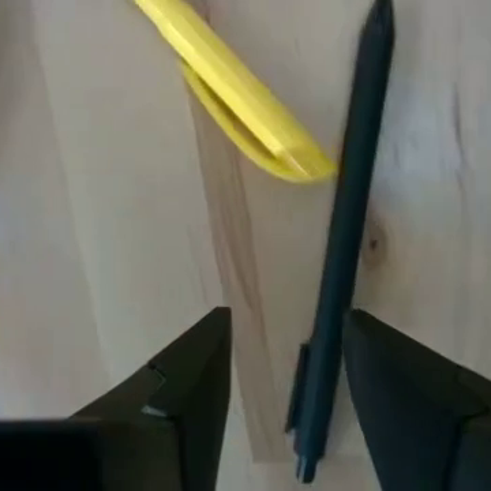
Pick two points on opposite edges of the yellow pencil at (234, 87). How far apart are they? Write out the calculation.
Real size ≈ 1.7 cm
Opposite edges: (208, 112), (252, 71)
Apparent size = √((252 - 208)² + (112 - 71)²) = 60 px
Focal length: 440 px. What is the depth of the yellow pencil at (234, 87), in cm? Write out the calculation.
Depth = focal length · real size / apparent size = 440 · 1.7 / 60 = 12.5 cm
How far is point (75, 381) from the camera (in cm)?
15.4
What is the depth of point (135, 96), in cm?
13.9
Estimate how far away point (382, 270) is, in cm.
13.6
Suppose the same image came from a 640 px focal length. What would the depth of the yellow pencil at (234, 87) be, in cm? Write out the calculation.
Depth = focal length · real size / apparent size = 640 · 1.7 / 60 = 18.1 cm
